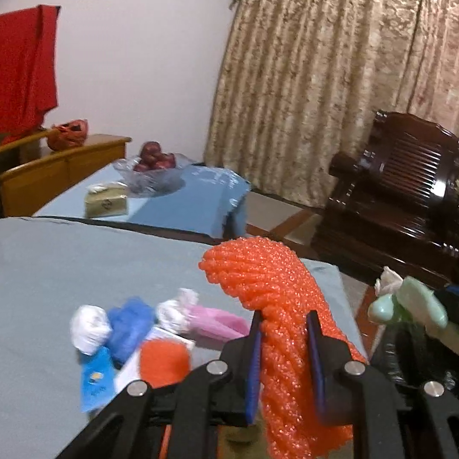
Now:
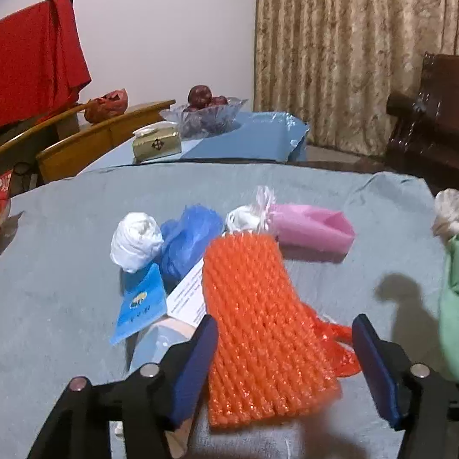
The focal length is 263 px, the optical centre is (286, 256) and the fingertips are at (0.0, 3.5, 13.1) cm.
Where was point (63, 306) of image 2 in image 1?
[32, 363]
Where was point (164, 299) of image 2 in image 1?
[115, 382]
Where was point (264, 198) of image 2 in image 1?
[187, 299]
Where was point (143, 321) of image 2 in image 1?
[102, 398]
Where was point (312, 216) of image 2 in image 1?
[220, 320]
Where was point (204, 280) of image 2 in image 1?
[140, 372]
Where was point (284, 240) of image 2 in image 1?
[200, 334]
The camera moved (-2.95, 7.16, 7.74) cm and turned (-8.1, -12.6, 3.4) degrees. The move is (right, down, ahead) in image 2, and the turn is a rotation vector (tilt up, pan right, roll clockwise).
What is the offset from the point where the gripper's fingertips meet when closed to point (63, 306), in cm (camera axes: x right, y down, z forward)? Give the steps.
In image 1: (32, 363)
Lens distortion: too large to triangulate
Estimated depth: about 20.0 cm
Right of the camera: about -23.8 cm
Down from the camera: about 5.4 cm
From the fingertips = (right, down, depth) - fingertips = (-23.8, 5.4, 20.0) - (0.0, 3.5, 13.1) = (-23.8, 1.9, 6.9) cm
Between the fingers? no
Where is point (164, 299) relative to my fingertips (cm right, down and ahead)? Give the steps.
In image 1: (115, 382)
Lens distortion: too large to triangulate
Estimated depth: about 15.9 cm
Right of the camera: about -8.1 cm
Down from the camera: about 2.9 cm
From the fingertips = (right, down, depth) - fingertips = (-8.1, 2.9, 15.9) - (0.0, 3.5, 13.1) = (-8.1, -0.6, 2.8) cm
Between the fingers? no
